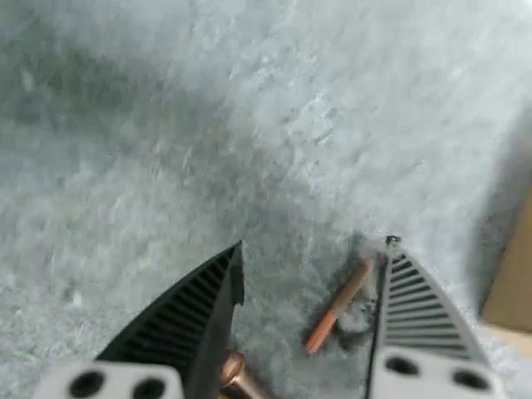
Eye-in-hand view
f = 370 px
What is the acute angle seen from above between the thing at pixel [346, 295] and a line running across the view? 50 degrees
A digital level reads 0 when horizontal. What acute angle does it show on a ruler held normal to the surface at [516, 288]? 3 degrees
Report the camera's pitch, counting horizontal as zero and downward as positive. 71 degrees
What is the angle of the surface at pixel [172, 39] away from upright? 90 degrees
